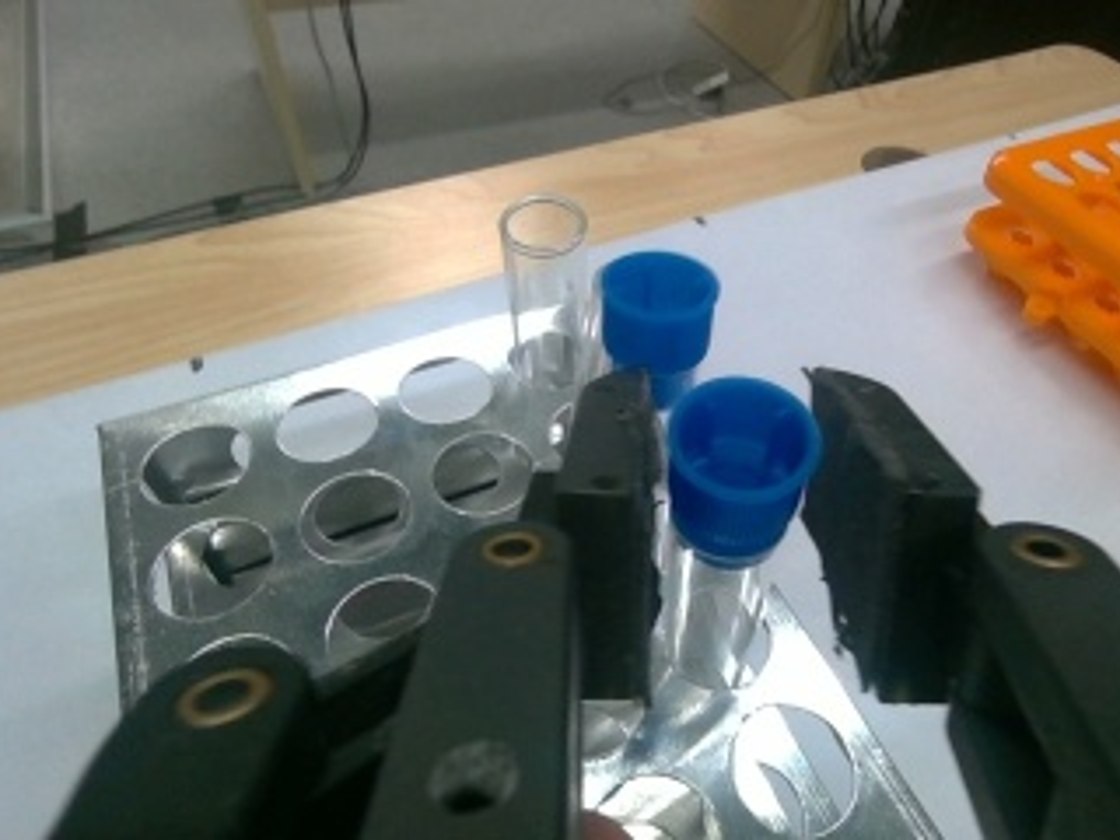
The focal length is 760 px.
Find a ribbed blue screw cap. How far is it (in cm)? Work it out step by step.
Pixel: (743, 428)
Endpoints: (745, 379), (745, 565)
Apparent span = 565 - 379 = 186 px
True span ≈ 1.8 cm
Depth = focal length · true span / apparent span = 760 · 1.8 / 186 = 7.4 cm
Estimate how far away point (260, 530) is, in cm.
13.0
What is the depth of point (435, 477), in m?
0.140
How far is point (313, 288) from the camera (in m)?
0.308
